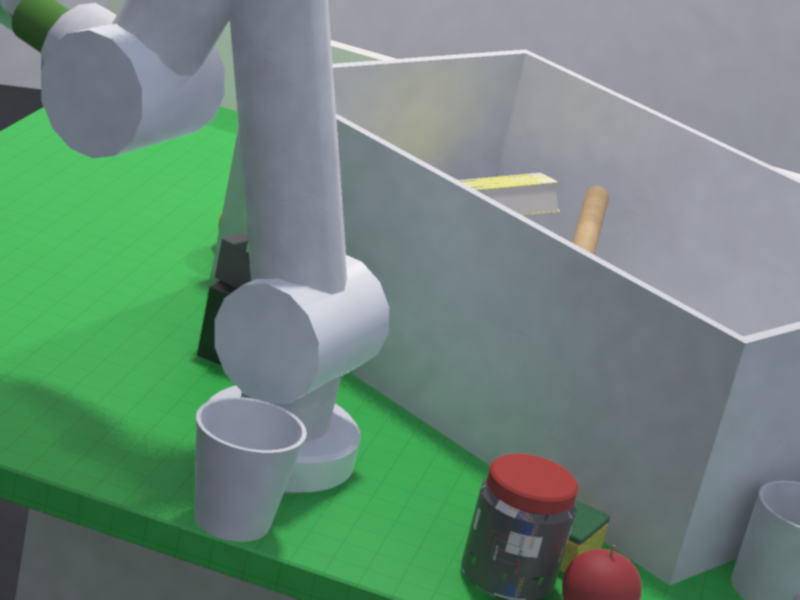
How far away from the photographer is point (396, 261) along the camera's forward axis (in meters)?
1.710

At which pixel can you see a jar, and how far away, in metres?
(520, 527), 1.434 metres

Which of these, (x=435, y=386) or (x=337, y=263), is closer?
(x=337, y=263)

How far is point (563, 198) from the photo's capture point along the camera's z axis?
207.4cm

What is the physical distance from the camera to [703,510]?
1.525 m

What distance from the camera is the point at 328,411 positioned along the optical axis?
5.125 feet

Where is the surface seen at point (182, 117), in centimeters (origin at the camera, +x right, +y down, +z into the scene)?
(-17.2, -14.4, 150.7)

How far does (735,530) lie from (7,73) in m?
3.634

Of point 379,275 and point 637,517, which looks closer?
point 637,517

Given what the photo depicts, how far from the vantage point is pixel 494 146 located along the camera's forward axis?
2115mm

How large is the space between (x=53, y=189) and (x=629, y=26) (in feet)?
11.205

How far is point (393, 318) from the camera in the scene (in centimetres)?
172.3

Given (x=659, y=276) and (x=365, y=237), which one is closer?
(x=365, y=237)

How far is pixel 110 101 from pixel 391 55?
12.093ft

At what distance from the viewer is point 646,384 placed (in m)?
1.528

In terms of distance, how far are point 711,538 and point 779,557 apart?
0.063 m

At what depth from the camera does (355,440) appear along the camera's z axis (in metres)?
1.579

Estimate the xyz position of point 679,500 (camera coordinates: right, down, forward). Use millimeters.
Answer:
(223, 160, 1521)
